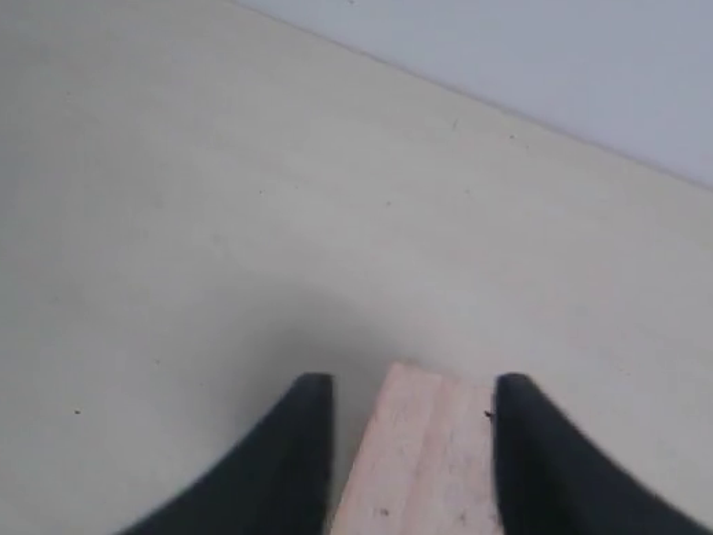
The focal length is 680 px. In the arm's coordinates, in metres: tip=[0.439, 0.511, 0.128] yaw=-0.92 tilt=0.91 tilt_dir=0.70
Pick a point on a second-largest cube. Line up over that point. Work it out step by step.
Second-largest cube: pixel (427, 476)
Going straight down, the gripper lands at: (420, 510)
Error right in the image ≈ 0.002 m
Error up in the image ≈ 0.010 m
Image right, in the arm's axes = (cos(yaw), sin(yaw)) = (cos(-0.92), sin(-0.92)) = (0.606, -0.796)
Image up, in the arm's axes = (-sin(yaw), cos(yaw)) = (0.796, 0.606)
Move = error right × image right + error up × image up = 0.002 × (0.606, -0.796) + 0.010 × (0.796, 0.606) = (0.009, 0.004) m
Goal = tip + move = (0.439, 0.511) + (0.009, 0.004) = (0.448, 0.515) m
Distance to move = √(0.009² + 0.004²) = 0.010 m
Lined up to begin with (within 0.02 m)? 0.010 < 0.02, so yes
